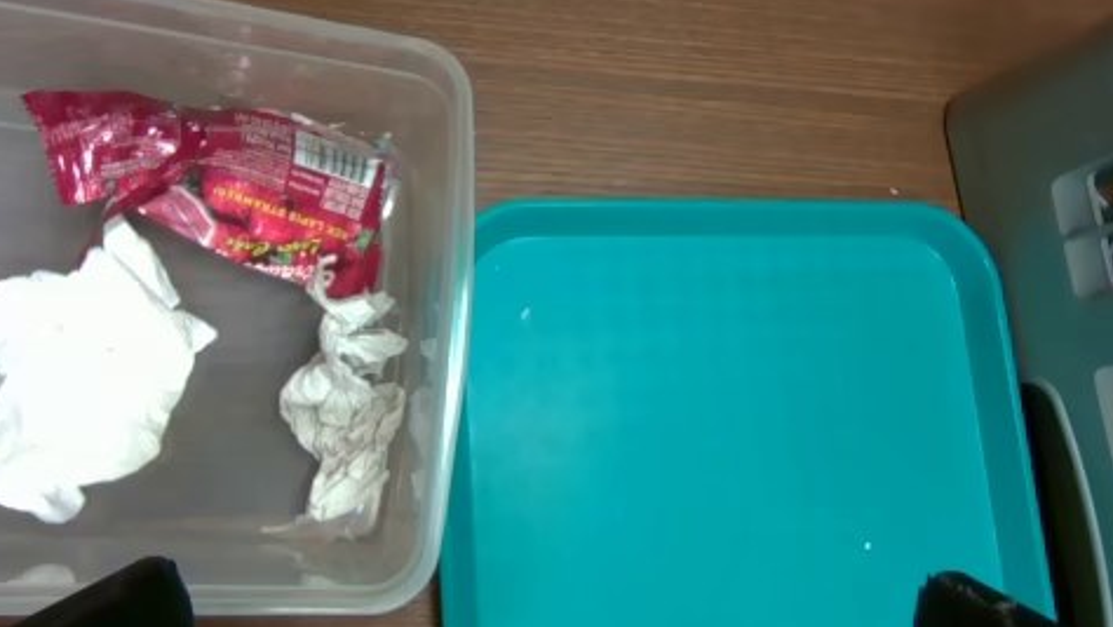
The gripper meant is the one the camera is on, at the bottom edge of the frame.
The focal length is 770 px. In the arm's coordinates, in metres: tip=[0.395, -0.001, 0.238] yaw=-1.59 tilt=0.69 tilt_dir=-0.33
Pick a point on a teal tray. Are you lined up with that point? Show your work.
Teal tray: at (743, 447)
Going straight down, the gripper lands at: (434, 532)
Gap right in the picture: about 0.156 m
Gap up in the picture: about 0.032 m
Picture right, in the arm's axes = (cos(yaw), sin(yaw)) = (cos(-1.59), sin(-1.59)) = (-0.019, -1.000)
Picture up, in the arm's axes = (-sin(yaw), cos(yaw)) = (1.000, -0.019)
Move = gap right * picture right + gap up * picture up = 0.156 * (-0.019, -1.000) + 0.032 * (1.000, -0.019) = (0.029, -0.157) m
Target = tip + move = (0.395, -0.001) + (0.029, -0.157) = (0.424, -0.158) m
Distance to move = sqrt(0.029^2 + (-0.157)^2) = 0.160 m
Lined up (within 0.02 m)? 0.160 >= 0.02, so no
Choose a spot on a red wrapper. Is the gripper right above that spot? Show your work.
Red wrapper: at (247, 177)
Going straight down, the gripper lands at: (434, 532)
Gap right in the picture: about -0.074 m
Gap up in the picture: about 0.137 m
Picture right, in the arm's axes = (cos(yaw), sin(yaw)) = (cos(-1.59), sin(-1.59)) = (-0.019, -1.000)
Picture up, in the arm's axes = (-sin(yaw), cos(yaw)) = (1.000, -0.019)
Move = gap right * picture right + gap up * picture up = -0.074 * (-0.019, -1.000) + 0.137 * (1.000, -0.019) = (0.138, 0.071) m
Target = tip + move = (0.395, -0.001) + (0.138, 0.071) = (0.533, 0.070) m
Distance to move = sqrt(0.138^2 + 0.071^2) = 0.155 m
Lined up (within 0.02 m)? 0.155 >= 0.02, so no
